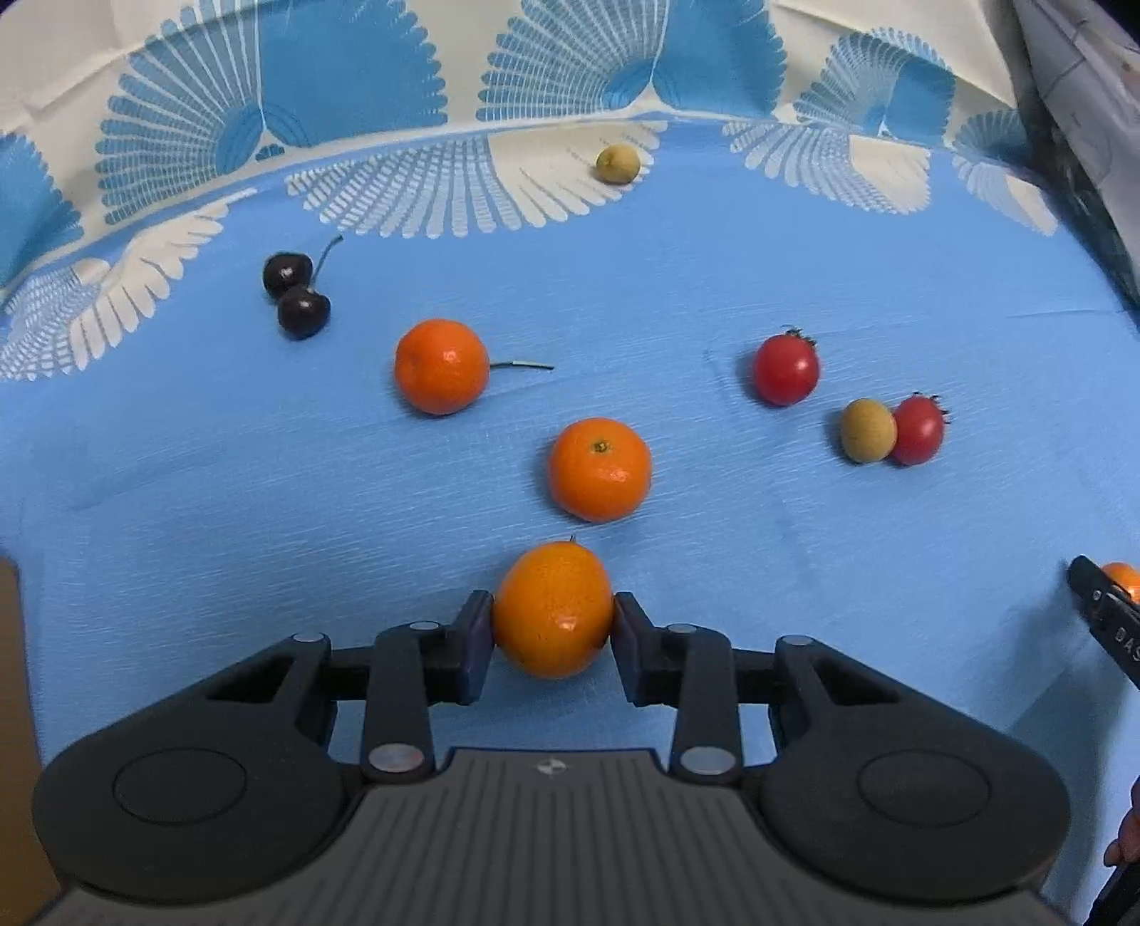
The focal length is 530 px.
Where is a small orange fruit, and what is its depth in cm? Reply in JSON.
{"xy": [441, 358], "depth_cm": 19.5}
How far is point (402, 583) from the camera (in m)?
0.183
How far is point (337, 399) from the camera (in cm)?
21.8
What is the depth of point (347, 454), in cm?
20.6
